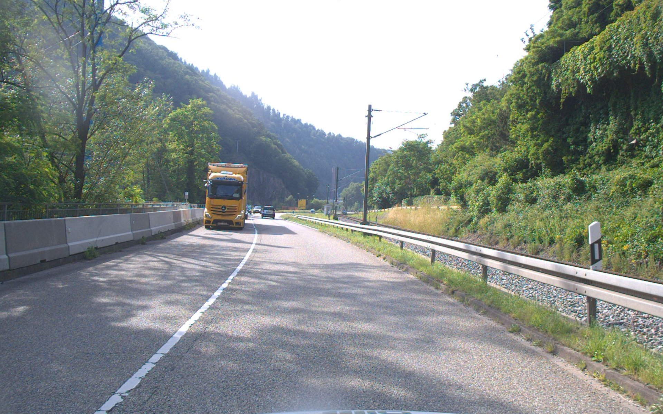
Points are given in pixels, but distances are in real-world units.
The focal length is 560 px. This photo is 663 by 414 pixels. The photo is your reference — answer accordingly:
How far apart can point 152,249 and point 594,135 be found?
22533 millimetres

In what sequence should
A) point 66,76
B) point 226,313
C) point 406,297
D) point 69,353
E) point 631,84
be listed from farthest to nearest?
point 631,84
point 66,76
point 406,297
point 226,313
point 69,353

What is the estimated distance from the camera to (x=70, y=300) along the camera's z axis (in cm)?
904

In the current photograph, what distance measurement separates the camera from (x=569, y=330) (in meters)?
6.60

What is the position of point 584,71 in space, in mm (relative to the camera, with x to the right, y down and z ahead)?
(11769, -5983, 26555)

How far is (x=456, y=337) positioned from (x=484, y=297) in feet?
8.06

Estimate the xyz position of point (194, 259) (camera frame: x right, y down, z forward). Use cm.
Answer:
(-413, 153, 1617)

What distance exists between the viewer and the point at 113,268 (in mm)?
13299

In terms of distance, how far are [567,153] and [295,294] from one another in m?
26.0

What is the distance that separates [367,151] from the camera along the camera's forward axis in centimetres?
3506

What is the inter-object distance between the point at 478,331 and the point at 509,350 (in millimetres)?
1141

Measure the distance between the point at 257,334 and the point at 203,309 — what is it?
6.24ft

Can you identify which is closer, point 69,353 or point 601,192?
point 69,353

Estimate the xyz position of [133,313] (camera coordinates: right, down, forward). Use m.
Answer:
(-2.93, 1.51, 8.01)

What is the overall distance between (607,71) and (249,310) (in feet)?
73.2

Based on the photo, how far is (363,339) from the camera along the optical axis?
21.7ft

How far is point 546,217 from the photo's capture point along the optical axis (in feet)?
76.4

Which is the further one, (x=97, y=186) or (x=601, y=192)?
(x=97, y=186)

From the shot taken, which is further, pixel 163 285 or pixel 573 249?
pixel 573 249

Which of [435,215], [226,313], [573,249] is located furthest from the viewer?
[435,215]

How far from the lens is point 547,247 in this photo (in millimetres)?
21153

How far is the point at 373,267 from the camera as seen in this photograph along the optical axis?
14.7 metres

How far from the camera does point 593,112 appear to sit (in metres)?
29.6
